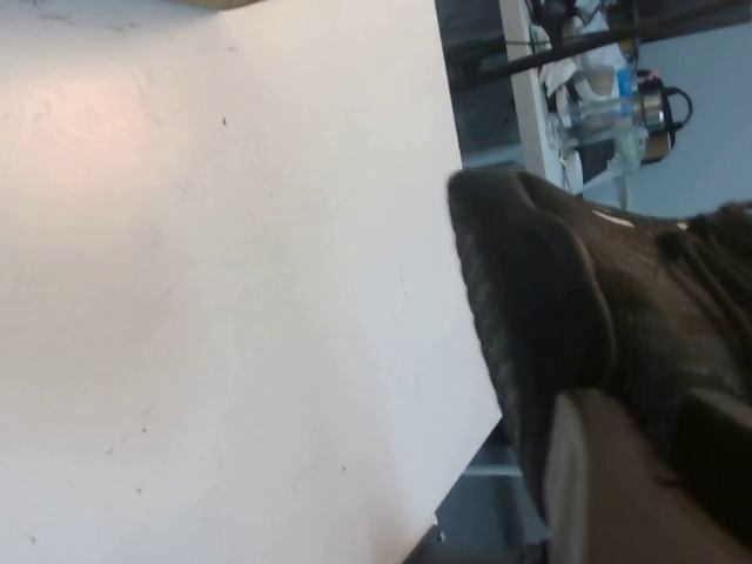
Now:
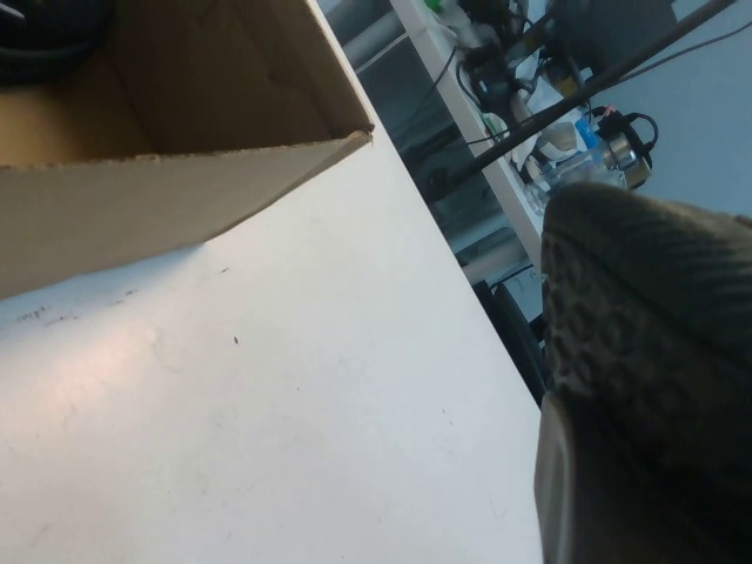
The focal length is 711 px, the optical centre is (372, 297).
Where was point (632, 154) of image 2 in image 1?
[661, 116]
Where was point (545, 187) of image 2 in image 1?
[567, 122]
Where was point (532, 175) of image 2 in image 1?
[559, 106]
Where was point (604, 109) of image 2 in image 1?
[648, 73]
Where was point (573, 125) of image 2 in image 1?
[615, 72]
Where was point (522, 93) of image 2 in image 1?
[576, 21]
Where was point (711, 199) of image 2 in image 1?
[716, 196]
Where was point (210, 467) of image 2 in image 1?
[167, 224]
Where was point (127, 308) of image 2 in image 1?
[126, 39]
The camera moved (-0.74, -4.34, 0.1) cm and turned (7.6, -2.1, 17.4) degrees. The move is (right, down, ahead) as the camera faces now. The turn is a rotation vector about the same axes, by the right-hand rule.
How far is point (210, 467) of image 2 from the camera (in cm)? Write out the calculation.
Same point in image 1: (167, 224)
Lens distortion: small
Without the rotation = (167, 224) rotated by (-7.6, 2.1, -17.4) degrees = (196, 377)
Parallax in y = 377 - 467 = -90 px
Pixels from centre = 377 - 297 = 80 px
Depth = (focal length * move down - pixels from centre * move ahead) / parallax = (711 * (-4.34) - 80 * 0.1) / (-90) = (-3085.74 - 8) / (-90) = -3093.74 / (-90) = 34.4 cm
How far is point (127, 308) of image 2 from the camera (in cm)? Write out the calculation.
Same point in image 1: (126, 39)
Lens distortion: small
Without the rotation = (126, 39) rotated by (-7.6, 2.1, -17.4) degrees = (113, 219)
Parallax in y = 219 - 308 = -89 px
Pixels from centre = 219 - 297 = -78 px
Depth = (focal length * move down - pixels from centre * move ahead) / parallax = (711 * (-4.34) - (-78) * 0.1) / (-89) = (-3085.74 - (-7.8)) / (-89) = -3077.94 / (-89) = 34.6 cm
